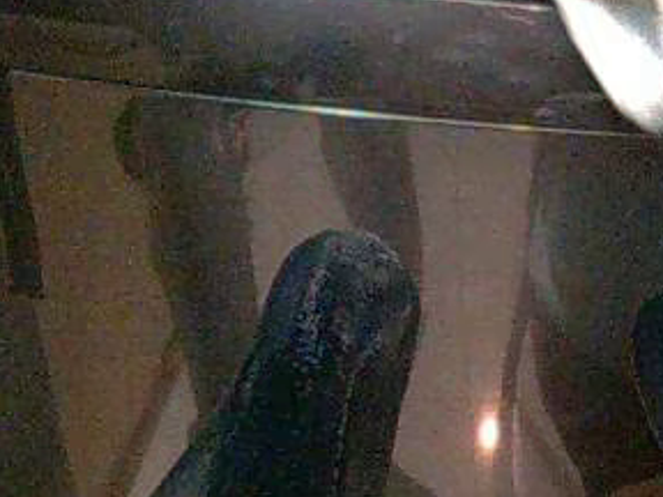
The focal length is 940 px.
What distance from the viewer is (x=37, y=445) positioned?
54.4cm

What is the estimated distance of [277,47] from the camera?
1.220 feet

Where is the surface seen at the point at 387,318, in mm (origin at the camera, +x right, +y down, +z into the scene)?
(6, 7, 95)

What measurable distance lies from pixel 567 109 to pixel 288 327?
30.0 cm

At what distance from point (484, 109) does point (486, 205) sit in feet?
0.146

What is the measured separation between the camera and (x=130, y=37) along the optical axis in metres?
0.385

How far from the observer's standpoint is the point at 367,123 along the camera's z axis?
379 mm

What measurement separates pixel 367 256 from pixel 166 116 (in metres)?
0.312

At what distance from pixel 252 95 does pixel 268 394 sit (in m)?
0.322

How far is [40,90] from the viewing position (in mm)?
410

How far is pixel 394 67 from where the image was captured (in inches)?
14.39

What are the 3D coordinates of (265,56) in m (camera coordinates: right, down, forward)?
(-0.025, -0.076, 0.375)

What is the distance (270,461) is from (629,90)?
0.295 metres

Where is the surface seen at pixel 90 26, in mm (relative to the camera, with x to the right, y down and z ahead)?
(-95, -89, 387)

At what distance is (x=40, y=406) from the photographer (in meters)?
0.524

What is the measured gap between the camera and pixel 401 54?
363 millimetres

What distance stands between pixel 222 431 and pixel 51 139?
1.230ft

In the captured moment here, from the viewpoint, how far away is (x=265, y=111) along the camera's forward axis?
0.386 m
